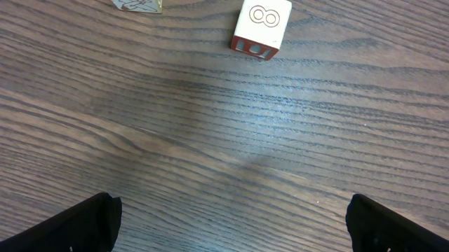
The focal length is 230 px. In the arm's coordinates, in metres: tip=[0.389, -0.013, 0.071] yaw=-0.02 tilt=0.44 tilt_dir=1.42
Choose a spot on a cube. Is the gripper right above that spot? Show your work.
Cube: pixel (264, 16)
Where the gripper would land: (217, 169)
Offset right in the image ≈ 0.027 m
Offset up in the image ≈ 0.103 m
Image right, in the arm's axes = (cos(yaw), sin(yaw)) = (cos(-0.02), sin(-0.02)) = (1.000, -0.020)
Image up, in the arm's axes = (-sin(yaw), cos(yaw)) = (0.020, 1.000)
Move = offset right · image right + offset up · image up = 0.027 · (1.000, -0.020) + 0.103 · (0.020, 1.000) = (0.029, 0.102) m
Goal = tip + move = (0.389, -0.013) + (0.029, 0.102) = (0.418, 0.089) m
Distance to move = √(0.029² + 0.102²) = 0.106 m
Lined up (within 0.02 m)? 0.106 ≥ 0.02, so no
